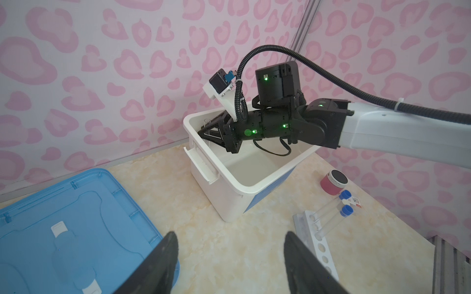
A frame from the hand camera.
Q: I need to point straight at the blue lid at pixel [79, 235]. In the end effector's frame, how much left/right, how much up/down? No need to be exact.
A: 29 cm to the left and 20 cm down
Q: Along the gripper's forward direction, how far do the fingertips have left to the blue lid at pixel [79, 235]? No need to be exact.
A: 16 cm
